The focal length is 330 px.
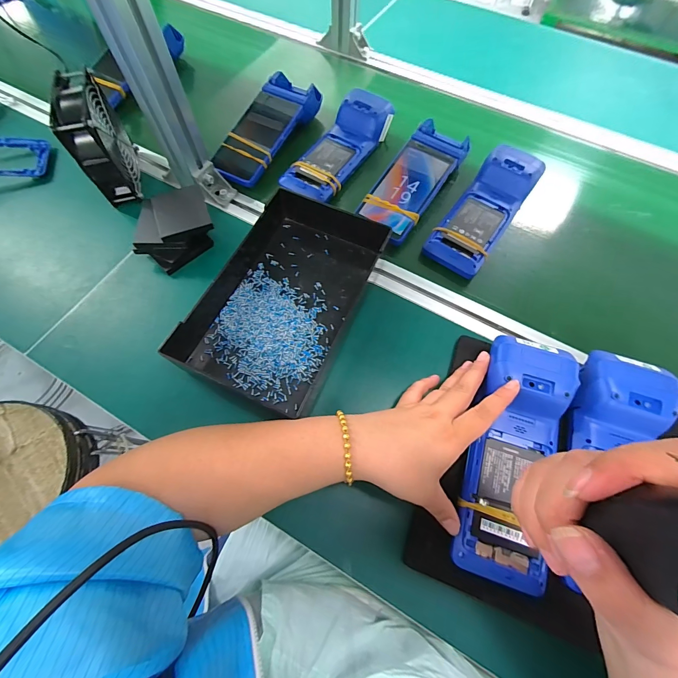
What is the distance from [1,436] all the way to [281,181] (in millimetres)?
645

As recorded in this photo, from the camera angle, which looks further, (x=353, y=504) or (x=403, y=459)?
(x=353, y=504)

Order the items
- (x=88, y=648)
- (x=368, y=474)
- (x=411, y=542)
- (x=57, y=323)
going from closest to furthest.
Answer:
1. (x=88, y=648)
2. (x=368, y=474)
3. (x=411, y=542)
4. (x=57, y=323)

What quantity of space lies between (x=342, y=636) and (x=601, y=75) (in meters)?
1.05

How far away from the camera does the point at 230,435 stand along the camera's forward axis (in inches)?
11.31

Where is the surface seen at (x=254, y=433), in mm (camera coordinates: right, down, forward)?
(-75, 83, 288)

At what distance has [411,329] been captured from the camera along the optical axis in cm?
40.2

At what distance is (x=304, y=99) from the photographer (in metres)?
0.52

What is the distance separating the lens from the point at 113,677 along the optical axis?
0.17 meters

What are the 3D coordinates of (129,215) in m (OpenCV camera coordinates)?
(-0.313, -0.184, 0.487)

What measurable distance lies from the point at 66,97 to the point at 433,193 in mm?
480

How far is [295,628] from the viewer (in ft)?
0.82

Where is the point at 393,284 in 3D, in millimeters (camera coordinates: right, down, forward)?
(74, -74, 441)

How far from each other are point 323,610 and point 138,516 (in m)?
0.17

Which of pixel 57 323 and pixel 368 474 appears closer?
pixel 368 474

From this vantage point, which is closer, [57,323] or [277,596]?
[277,596]

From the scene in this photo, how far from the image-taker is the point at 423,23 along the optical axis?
0.68m

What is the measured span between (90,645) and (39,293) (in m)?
0.41

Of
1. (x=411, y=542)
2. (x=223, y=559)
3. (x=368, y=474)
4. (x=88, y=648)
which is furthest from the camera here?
(x=223, y=559)

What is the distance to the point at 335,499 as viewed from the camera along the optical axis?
1.045 ft

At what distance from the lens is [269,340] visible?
0.38m

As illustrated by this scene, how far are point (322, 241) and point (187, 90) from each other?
1.765 ft

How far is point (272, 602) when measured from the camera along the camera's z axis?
26.8 cm
